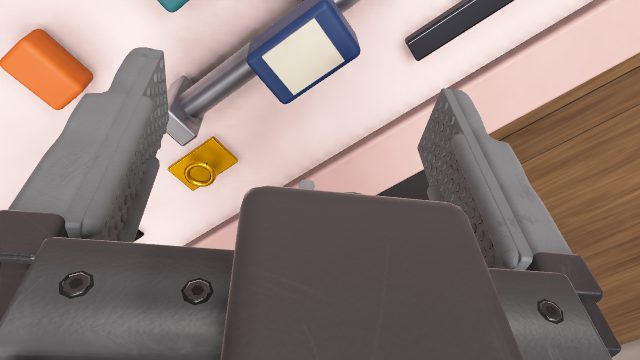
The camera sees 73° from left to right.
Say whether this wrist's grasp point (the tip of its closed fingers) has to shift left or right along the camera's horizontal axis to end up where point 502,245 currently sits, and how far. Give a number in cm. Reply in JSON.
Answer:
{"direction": "right", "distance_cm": 5.0}

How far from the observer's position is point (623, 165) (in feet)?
4.990

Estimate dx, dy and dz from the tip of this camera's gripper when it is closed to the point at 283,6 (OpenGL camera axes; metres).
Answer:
(-0.026, 0.126, -0.226)

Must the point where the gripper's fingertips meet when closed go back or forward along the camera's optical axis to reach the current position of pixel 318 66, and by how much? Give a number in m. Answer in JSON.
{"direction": "forward", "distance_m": 0.142}

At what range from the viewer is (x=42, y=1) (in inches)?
14.59

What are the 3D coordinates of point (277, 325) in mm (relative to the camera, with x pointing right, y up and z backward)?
(-4, -14, -42)

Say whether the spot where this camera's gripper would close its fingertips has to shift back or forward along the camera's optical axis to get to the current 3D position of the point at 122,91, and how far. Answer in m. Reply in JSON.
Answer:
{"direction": "back", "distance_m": 0.038}

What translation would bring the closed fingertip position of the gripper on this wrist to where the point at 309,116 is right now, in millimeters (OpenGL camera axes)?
(-5, 39, -296)

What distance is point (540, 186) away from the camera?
1565 mm

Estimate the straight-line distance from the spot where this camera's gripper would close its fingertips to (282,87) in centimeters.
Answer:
15.8

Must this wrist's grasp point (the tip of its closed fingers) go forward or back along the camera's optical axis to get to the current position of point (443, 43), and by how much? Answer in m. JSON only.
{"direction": "forward", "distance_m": 0.240}

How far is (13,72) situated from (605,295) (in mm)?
2360

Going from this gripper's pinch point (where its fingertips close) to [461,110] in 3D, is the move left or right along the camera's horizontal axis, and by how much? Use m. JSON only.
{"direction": "right", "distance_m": 0.053}

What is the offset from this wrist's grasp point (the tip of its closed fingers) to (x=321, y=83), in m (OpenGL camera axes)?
(0.007, 0.068, -0.274)

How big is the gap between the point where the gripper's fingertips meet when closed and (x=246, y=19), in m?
0.266

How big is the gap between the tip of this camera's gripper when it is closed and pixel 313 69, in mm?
151

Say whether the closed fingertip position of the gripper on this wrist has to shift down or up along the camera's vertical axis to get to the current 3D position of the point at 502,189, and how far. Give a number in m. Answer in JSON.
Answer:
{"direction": "down", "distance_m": 0.030}

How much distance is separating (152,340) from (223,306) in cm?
1.1

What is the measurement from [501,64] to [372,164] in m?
0.162

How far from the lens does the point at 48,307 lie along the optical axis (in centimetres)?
6.2
